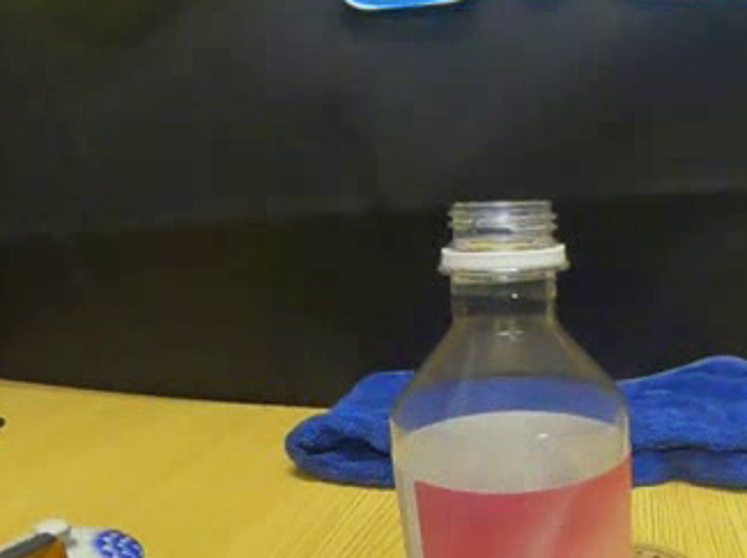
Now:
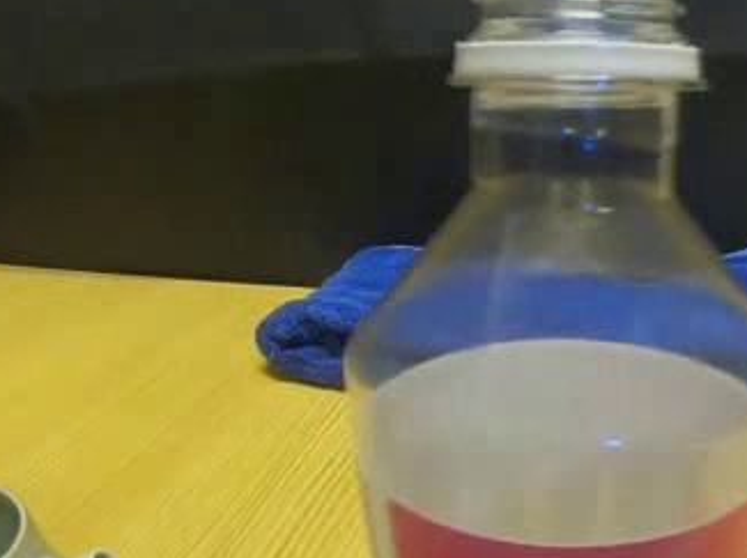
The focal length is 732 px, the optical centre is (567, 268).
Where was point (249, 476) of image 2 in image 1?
[289, 550]
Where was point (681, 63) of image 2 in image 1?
[556, 257]
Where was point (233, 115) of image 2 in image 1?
[254, 255]
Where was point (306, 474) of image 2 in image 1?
[335, 547]
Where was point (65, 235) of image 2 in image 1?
[102, 355]
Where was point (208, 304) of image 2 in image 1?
[239, 420]
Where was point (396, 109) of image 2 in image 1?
[395, 257]
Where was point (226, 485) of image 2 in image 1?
[271, 557]
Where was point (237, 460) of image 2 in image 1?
[279, 539]
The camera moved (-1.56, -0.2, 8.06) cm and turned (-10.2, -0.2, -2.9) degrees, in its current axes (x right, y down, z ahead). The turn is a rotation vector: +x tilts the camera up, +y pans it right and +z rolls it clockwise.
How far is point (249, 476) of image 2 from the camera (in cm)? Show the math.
Same point in image 1: (289, 550)
Lens distortion: too large to triangulate
Estimated depth: about 26.7 cm
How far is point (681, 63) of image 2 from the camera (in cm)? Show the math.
Same point in image 1: (556, 257)
Lens distortion: too large to triangulate
Estimated depth: about 8.5 cm
